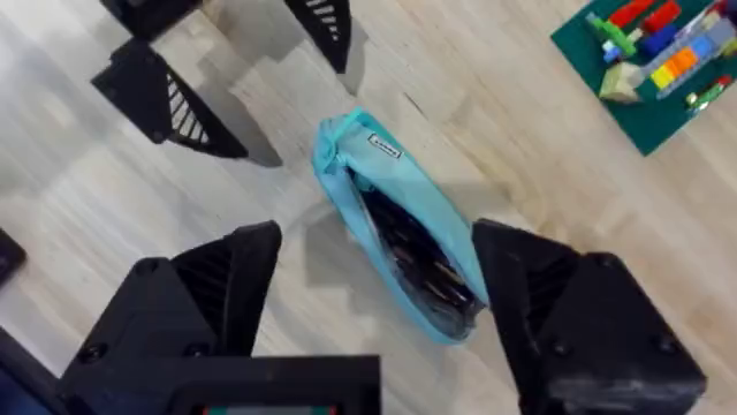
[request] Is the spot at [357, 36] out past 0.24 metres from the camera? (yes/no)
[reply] yes
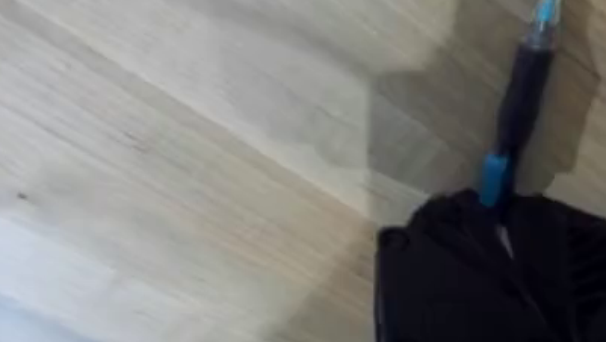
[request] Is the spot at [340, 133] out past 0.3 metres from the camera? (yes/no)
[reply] no
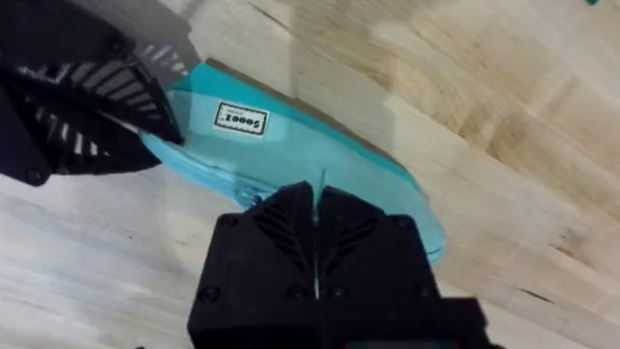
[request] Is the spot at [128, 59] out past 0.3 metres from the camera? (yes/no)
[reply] no
